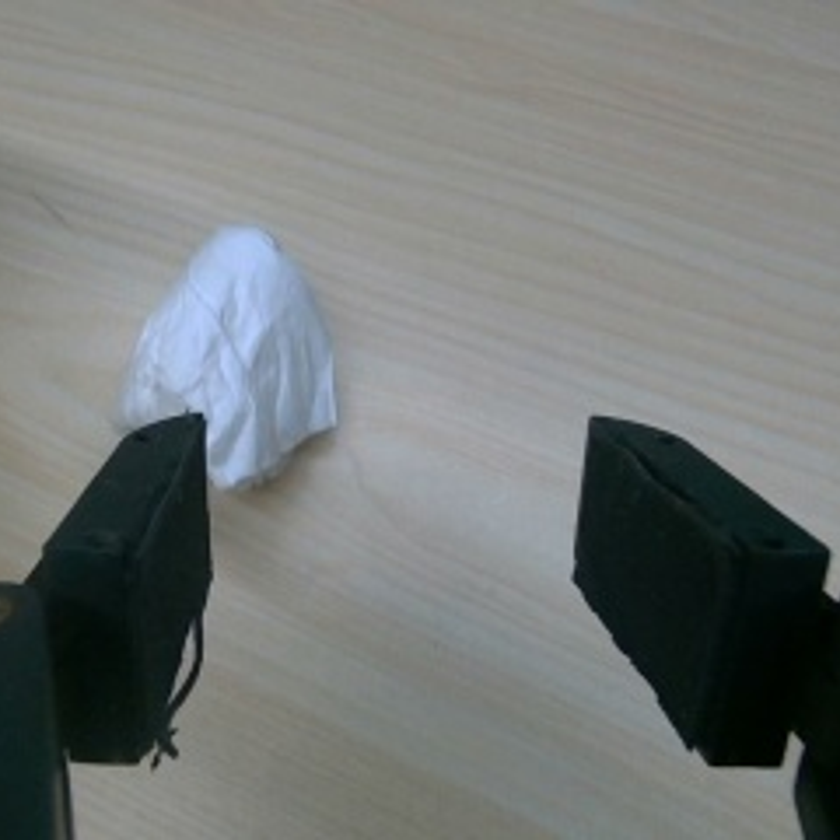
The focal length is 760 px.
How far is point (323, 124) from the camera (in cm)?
27.3
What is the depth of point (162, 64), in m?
0.290
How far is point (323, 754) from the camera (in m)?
0.171
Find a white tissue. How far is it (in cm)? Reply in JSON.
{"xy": [232, 358], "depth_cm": 18.0}
